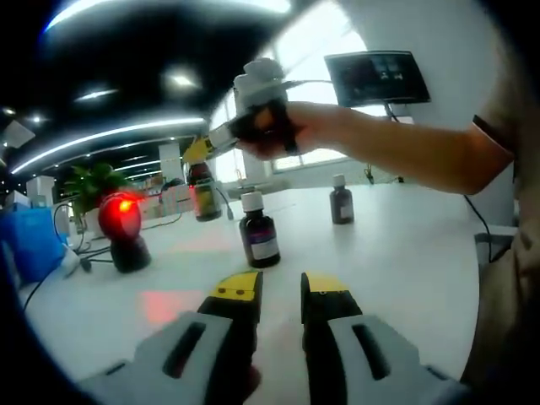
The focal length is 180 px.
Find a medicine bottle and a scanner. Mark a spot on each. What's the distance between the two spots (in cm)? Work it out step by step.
Medicine bottle: pixel (259, 229), depth ≈ 22.1 cm
Scanner: pixel (123, 226), depth ≈ 22.1 cm
Gap in the image plane ≈ 24.0 cm
Depth gap = 22.1 - 22.1 = 0.0 cm
Straight-line distance = √(gap in the image plane² + depth gap²) = √(24.0² + 0.0²) = 24.0 cm
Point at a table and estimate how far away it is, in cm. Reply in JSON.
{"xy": [405, 261], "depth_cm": 15.9}
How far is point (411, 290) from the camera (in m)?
0.114
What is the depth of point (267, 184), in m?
2.543
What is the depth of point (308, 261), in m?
0.222
